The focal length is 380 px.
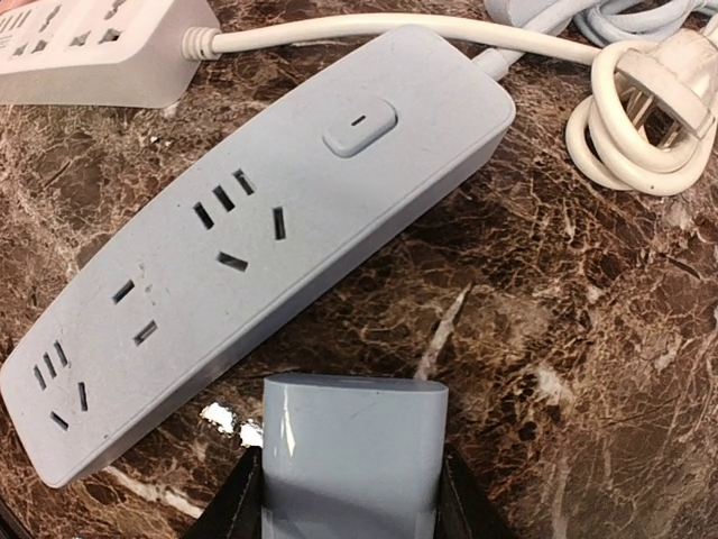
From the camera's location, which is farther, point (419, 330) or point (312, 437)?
point (419, 330)

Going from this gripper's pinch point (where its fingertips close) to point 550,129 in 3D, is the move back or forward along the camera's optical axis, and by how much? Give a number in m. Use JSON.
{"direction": "forward", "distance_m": 0.019}

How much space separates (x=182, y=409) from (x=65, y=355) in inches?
1.55

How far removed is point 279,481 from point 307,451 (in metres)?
0.010

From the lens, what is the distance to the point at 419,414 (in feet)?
0.246

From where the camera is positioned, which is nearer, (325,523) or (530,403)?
(325,523)

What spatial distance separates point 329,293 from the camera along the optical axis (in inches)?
4.27

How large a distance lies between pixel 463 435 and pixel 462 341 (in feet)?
0.087

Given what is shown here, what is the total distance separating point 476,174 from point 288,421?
8.7cm

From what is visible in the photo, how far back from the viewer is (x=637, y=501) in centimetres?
8.6

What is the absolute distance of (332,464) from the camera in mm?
74

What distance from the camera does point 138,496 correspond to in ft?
0.332

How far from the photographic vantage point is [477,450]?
3.80 inches

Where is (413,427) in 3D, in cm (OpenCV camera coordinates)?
(1.3, 3.2, 7.5)

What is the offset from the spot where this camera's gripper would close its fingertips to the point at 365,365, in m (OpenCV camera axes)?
(0.004, -0.026, 0.010)

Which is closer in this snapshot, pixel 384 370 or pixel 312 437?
pixel 312 437

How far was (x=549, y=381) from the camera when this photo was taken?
0.098 m

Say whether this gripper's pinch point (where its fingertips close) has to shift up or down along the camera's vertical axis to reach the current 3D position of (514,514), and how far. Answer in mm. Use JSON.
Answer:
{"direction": "down", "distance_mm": 20}

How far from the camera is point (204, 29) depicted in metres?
0.114

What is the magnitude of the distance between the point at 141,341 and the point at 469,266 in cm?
8.9

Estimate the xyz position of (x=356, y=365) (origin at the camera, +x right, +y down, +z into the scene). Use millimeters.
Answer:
(2, 26, 104)

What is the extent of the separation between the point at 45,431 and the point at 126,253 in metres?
0.060

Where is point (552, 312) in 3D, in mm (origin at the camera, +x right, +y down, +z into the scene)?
(60, 12, 102)

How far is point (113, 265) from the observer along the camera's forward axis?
3.42 inches

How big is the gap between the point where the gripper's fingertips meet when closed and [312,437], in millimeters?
26
